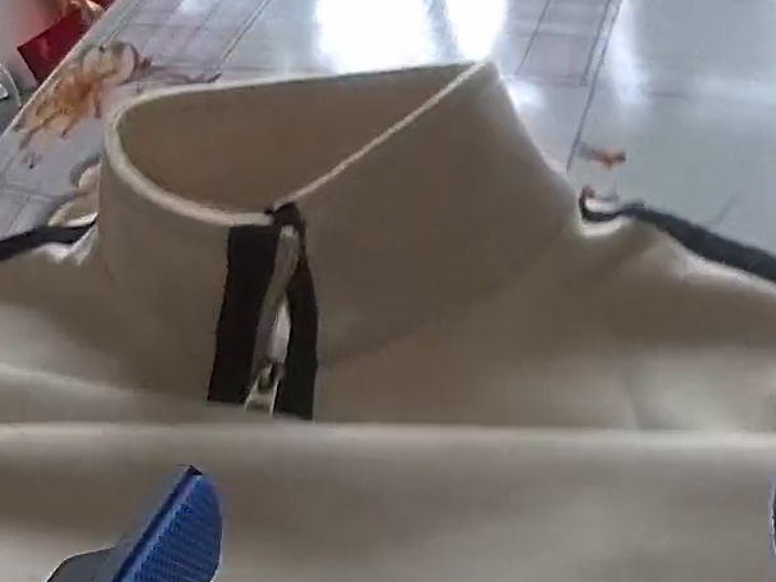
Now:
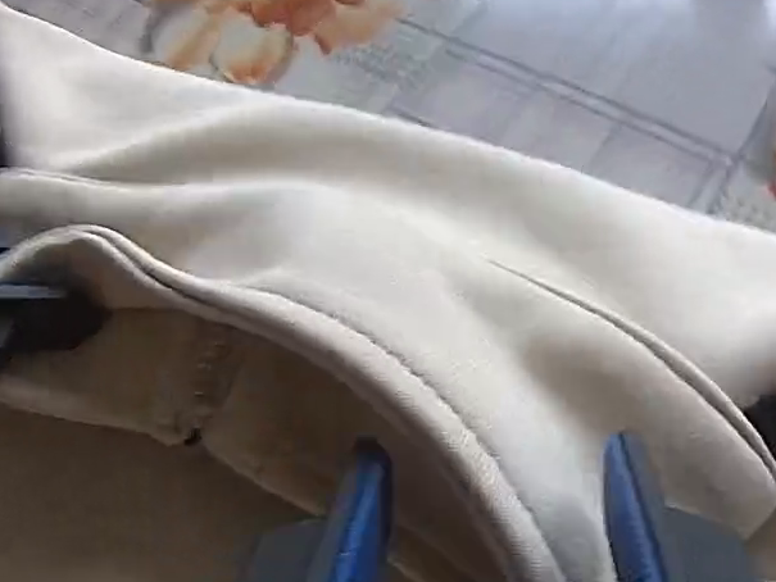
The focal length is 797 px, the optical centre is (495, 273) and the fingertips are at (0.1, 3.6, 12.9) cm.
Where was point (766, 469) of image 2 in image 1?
[578, 497]
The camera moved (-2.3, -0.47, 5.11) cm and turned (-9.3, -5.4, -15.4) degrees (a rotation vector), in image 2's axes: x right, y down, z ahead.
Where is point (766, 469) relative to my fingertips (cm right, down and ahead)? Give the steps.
Same point in image 1: (578, 497)
Lens distortion: too large to triangulate
Estimated depth ≈ 13.5 cm
Right of the camera ≈ 4.9 cm
Down from the camera ≈ 3.5 cm
From the fingertips = (right, down, depth) - fingertips = (4.9, 3.5, 13.5) - (0.1, 3.6, 12.9) = (4.8, -0.1, 0.6) cm
Between the fingers? maybe
